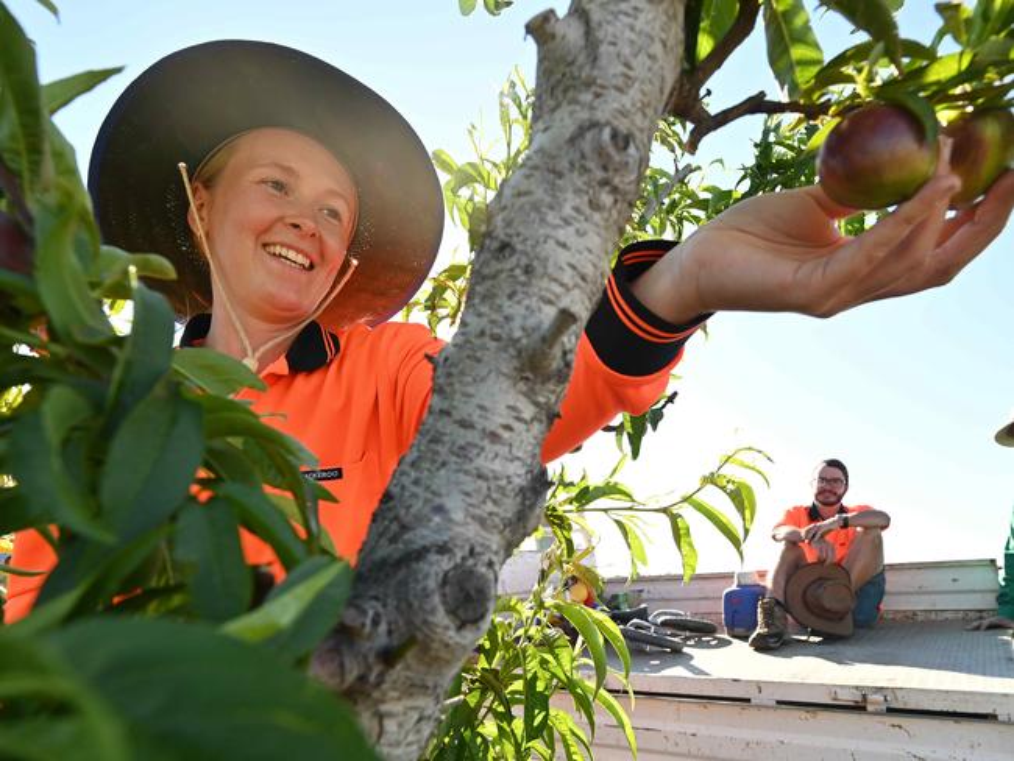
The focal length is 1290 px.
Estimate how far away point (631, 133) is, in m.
0.702
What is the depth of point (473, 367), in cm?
67.8
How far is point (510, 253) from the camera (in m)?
0.691
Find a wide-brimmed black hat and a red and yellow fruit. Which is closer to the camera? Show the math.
Wide-brimmed black hat: at (247, 103), depth ≈ 129.4 cm
Red and yellow fruit: at (875, 158), depth ≈ 76.5 cm
Depths: 76.5 < 129.4
Closer to the camera: red and yellow fruit
